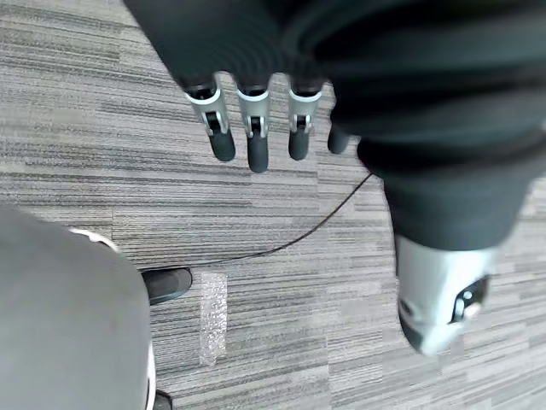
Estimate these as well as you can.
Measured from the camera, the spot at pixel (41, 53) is 54cm away.
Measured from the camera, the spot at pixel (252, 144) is 16cm away.
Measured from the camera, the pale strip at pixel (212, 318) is 58cm away.
